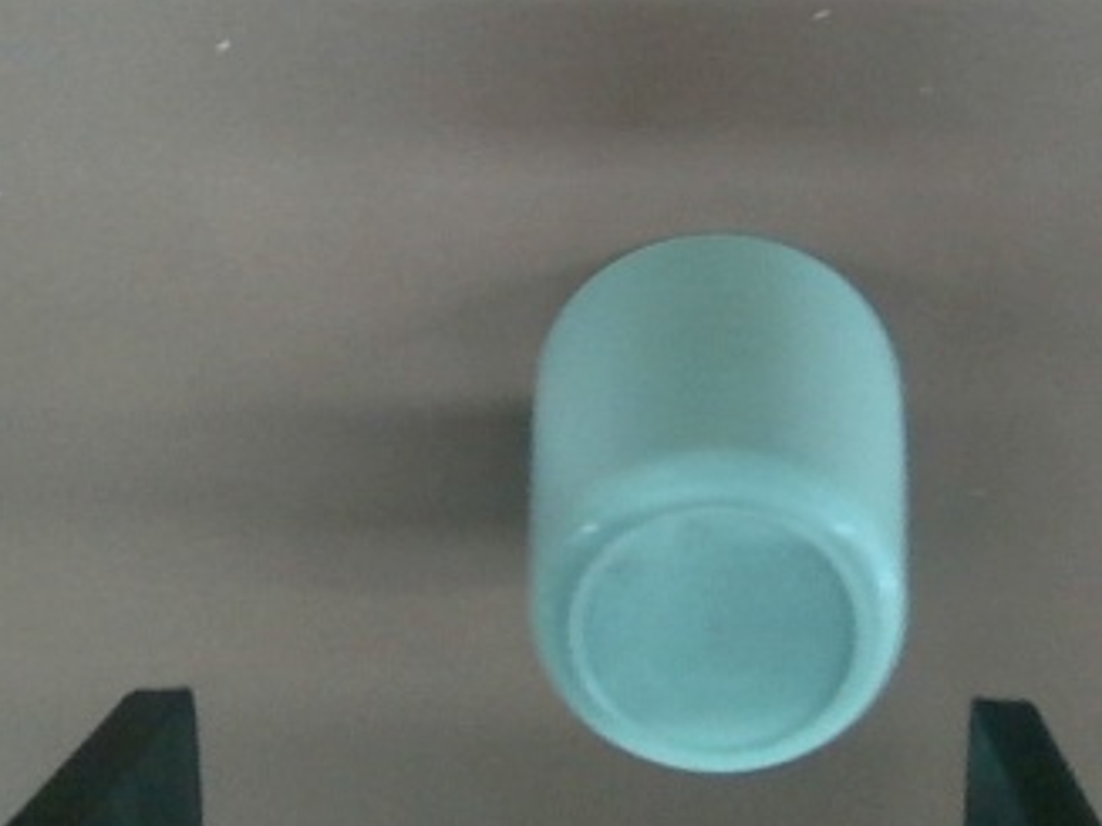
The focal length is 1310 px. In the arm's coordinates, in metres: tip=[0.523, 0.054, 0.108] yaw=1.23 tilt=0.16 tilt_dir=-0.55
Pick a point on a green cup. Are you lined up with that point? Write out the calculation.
Green cup: pixel (712, 490)
Spot straight below the gripper: (613, 607)
Gap right in the image ≈ 0.015 m
Gap up in the image ≈ 0.019 m
Image right, in the arm's axes = (cos(yaw), sin(yaw)) = (cos(1.23), sin(1.23)) = (0.334, 0.942)
Image up, in the arm's axes = (-sin(yaw), cos(yaw)) = (-0.942, 0.334)
Move = gap right · image right + gap up · image up = 0.015 · (0.334, 0.942) + 0.019 · (-0.942, 0.334) = (-0.013, 0.020) m
Goal = tip + move = (0.523, 0.054) + (-0.013, 0.020) = (0.510, 0.074) m
Distance to move = √((-0.013)² + 0.020²) = 0.024 m
Lined up (within 0.02 m)? 0.024 ≥ 0.02, so no
